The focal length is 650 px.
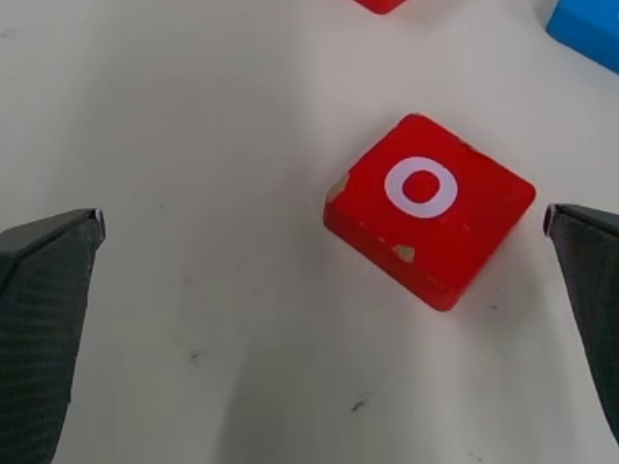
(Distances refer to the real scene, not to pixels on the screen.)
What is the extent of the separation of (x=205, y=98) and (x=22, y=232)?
0.216 feet

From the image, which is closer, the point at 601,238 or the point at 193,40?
the point at 601,238

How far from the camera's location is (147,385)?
11.1 centimetres

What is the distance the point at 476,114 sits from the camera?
0.487ft

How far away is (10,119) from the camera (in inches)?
5.41

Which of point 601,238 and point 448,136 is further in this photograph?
point 448,136

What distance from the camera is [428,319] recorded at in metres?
0.122

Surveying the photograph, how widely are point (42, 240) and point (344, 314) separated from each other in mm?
59

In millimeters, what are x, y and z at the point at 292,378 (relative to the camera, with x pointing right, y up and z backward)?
(-3, -25, -115)

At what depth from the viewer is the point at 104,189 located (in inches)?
5.11

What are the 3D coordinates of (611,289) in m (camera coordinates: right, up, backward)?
(0.040, -0.008, -0.087)

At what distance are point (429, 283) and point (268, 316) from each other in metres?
0.030

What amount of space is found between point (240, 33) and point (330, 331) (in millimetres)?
77

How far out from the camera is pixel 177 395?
11.1 centimetres

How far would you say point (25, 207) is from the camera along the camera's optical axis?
0.125m

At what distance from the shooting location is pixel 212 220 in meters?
0.128

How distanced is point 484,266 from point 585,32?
0.231 feet

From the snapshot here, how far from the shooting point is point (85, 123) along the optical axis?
13.8cm

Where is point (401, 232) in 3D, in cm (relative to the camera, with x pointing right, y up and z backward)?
(1.7, 0.0, -12.2)

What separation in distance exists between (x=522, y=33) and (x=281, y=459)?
11.8cm
